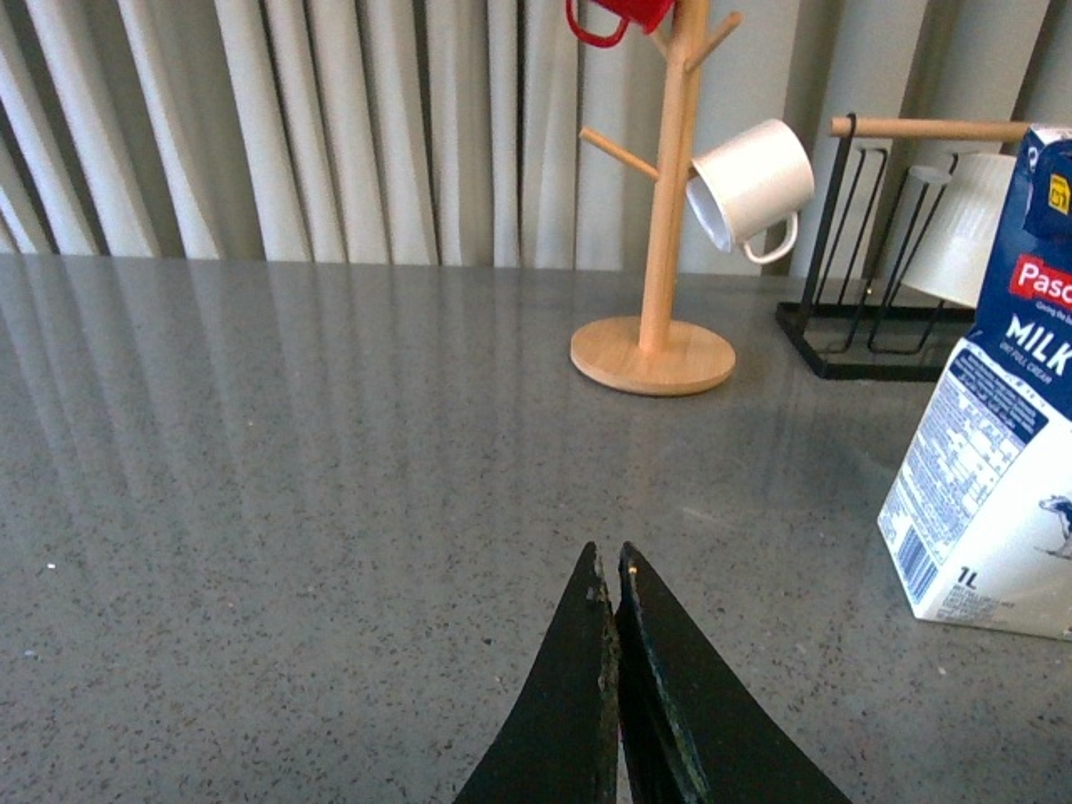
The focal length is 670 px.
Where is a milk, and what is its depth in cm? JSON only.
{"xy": [992, 486], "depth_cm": 26.1}
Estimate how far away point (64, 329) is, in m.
0.558
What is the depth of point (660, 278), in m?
0.483
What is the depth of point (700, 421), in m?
0.450
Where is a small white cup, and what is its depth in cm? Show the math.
Position in the image: (752, 186)
Edge pixels: (701, 226), (811, 169)
Apparent span = √((811 − 701)² + (226 − 169)²) = 124 px
Actual span ≈ 8.8 cm
Depth = focal length × actual span ÷ apparent span = 670 × 8.8 ÷ 124 = 47.5 cm
